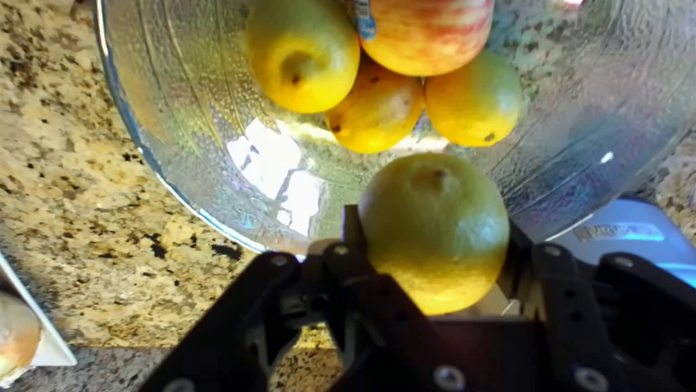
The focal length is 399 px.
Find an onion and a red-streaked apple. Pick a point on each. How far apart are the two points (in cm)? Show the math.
Onion: pixel (16, 329), depth ≈ 36.1 cm
Red-streaked apple: pixel (427, 33), depth ≈ 18.7 cm
Gap in the image plane ≈ 39.1 cm
Depth gap = 36.1 - 18.7 = 17.4 cm
Total distance = sqrt(gap in the image plane^2 + depth gap^2) = sqrt(39.1^2 + 17.4^2) = 42.8 cm
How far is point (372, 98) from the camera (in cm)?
23.8
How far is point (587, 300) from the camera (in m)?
0.094
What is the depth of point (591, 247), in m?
0.318
